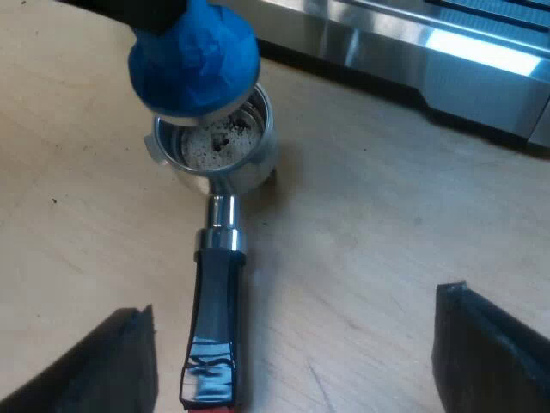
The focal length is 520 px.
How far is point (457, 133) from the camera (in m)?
0.313
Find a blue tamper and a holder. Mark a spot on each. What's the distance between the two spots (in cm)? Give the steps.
Blue tamper: at (194, 57), depth ≈ 18.3 cm
Holder: at (215, 258), depth ≈ 25.2 cm
Gap in the image plane ≈ 7.5 cm
Depth gap = 25.2 − 18.3 = 6.9 cm
Straight-line distance = √(gap in the image plane² + depth gap²) = √(7.5² + 6.9²) = 10.2 cm
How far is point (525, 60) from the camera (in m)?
0.263
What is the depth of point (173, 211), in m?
0.308
